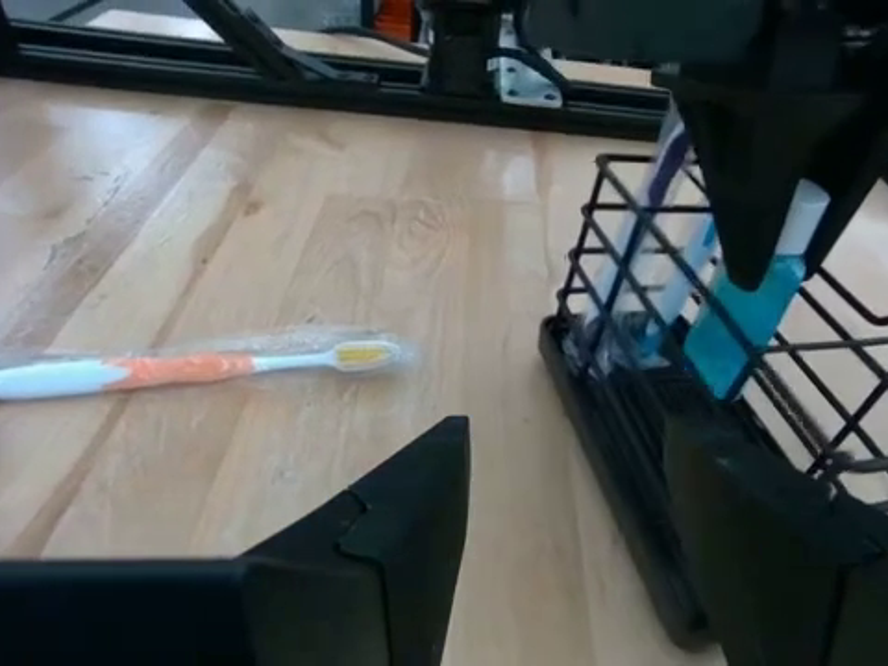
If the teal toothpaste tube seen at (737, 332) and the wrapped orange-and-white toothbrush seen at (174, 370) swapped places, which way would the wrapped orange-and-white toothbrush seen at (174, 370) have to move across the image, left or right?
Right.
In a left-right mirrored copy of the photo, which side of the teal toothpaste tube seen at (737, 332) is the wrapped orange-and-white toothbrush seen at (174, 370) on, right or left?
Right.
